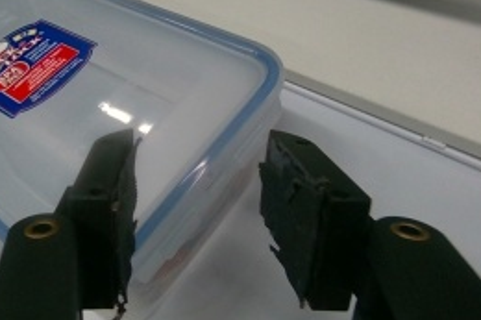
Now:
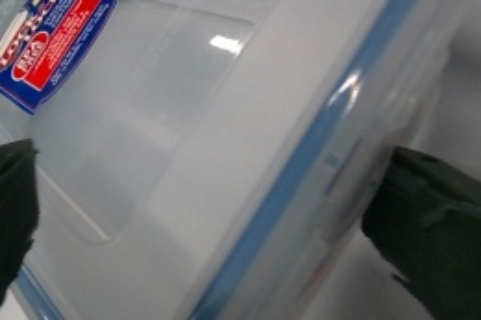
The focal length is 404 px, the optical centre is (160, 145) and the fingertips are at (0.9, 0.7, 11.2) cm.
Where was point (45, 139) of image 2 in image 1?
[23, 138]
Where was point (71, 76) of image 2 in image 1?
[48, 99]
